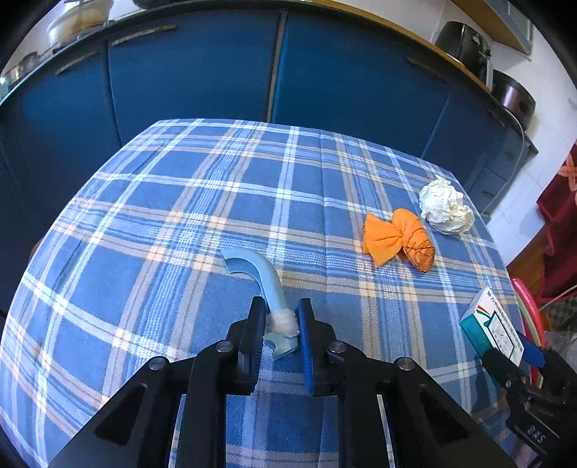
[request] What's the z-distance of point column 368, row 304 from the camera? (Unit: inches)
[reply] 5.5 inches
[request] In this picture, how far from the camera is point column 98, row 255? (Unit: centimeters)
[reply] 13.2 centimeters
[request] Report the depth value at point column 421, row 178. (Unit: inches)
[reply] 10.7 inches
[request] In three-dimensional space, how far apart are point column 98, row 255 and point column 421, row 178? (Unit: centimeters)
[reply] 39.3 centimeters
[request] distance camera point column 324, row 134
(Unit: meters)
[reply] 0.302 meters
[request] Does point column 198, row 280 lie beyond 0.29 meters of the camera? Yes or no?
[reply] No
